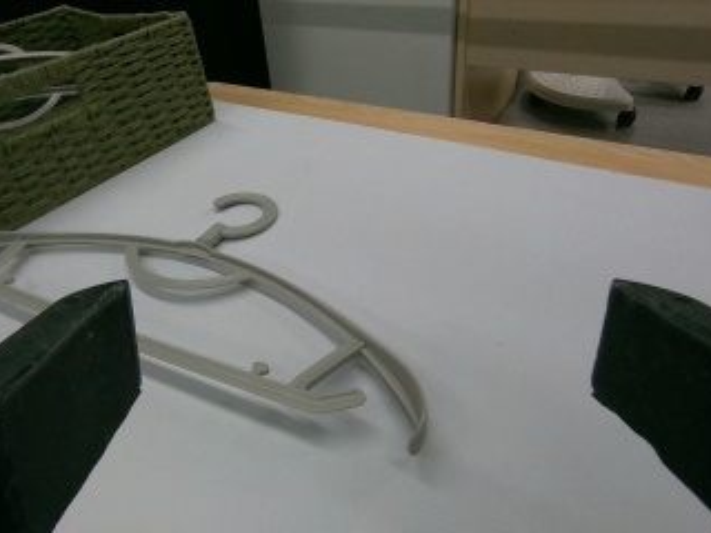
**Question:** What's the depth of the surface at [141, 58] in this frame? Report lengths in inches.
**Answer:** 18

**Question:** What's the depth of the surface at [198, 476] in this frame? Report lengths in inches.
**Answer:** 9

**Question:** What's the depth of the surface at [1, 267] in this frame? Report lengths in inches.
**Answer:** 14

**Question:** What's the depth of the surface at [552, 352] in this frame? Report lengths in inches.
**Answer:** 11

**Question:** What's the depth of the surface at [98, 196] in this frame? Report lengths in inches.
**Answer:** 18

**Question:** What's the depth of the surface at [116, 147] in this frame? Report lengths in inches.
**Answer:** 18

